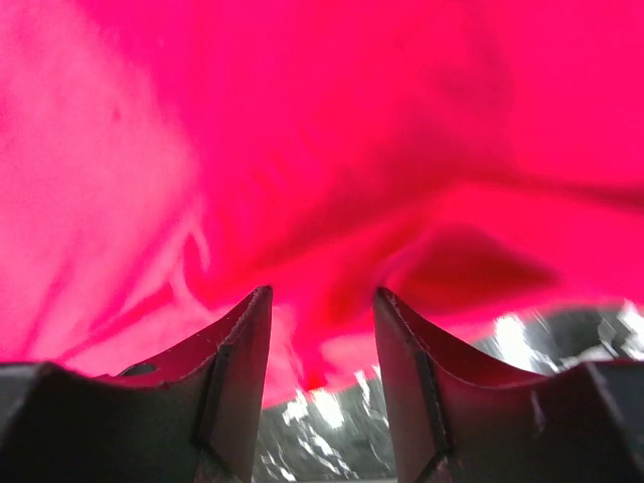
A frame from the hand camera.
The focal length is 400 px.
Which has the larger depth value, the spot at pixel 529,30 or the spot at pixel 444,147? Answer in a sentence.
It's the spot at pixel 444,147.
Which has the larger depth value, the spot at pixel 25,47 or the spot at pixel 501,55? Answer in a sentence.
It's the spot at pixel 25,47.
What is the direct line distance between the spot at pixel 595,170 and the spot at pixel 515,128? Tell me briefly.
3.2 centimeters
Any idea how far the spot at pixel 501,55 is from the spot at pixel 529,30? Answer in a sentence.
I'd say 1.0 centimeters.
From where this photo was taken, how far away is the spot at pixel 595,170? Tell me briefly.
About 13.6 centimeters from the camera.
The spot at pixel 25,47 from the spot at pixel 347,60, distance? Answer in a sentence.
I get 12.2 centimeters.
